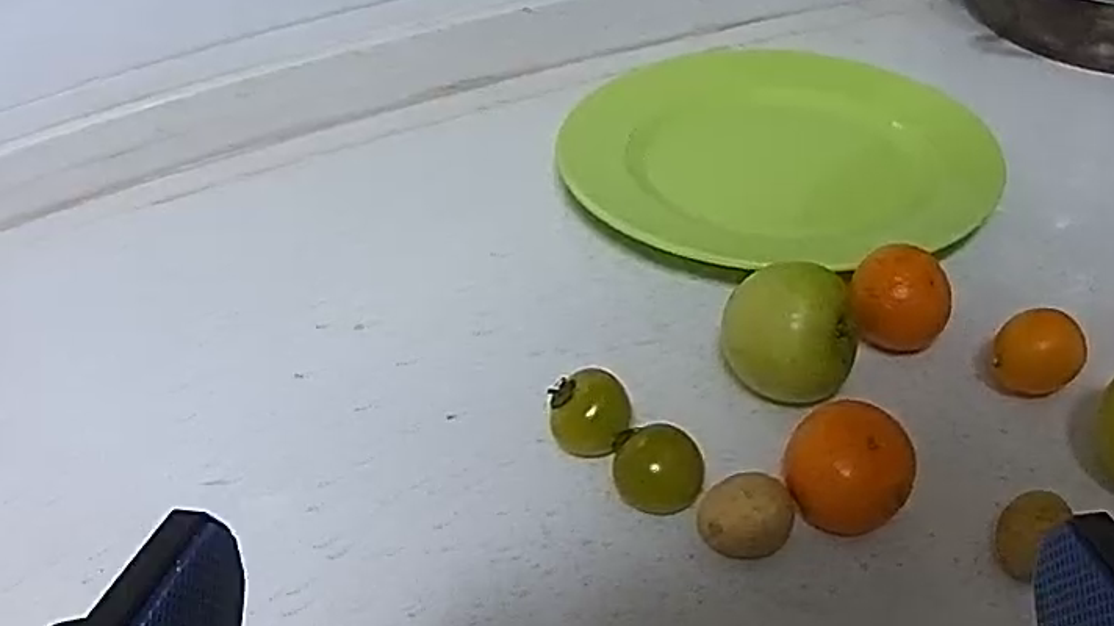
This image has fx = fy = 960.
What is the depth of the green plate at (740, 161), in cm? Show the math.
Physical size ≈ 22.1 cm
Opposite edges: (556, 159), (1003, 159)
Apparent size = 1003 - 556 = 447 px
Distance = focal length * physical size / apparent size = 960 * 22.1 / 447 = 47.5 cm
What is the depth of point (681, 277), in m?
0.411
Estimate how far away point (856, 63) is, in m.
0.551
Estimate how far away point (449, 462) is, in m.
0.325
